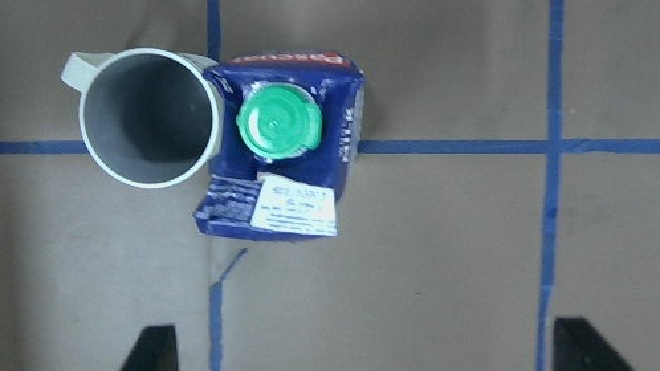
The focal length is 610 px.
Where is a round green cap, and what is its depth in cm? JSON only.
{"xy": [278, 119], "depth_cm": 25.2}
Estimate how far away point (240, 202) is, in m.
0.259
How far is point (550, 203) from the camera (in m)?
0.444
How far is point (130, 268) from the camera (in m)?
0.470
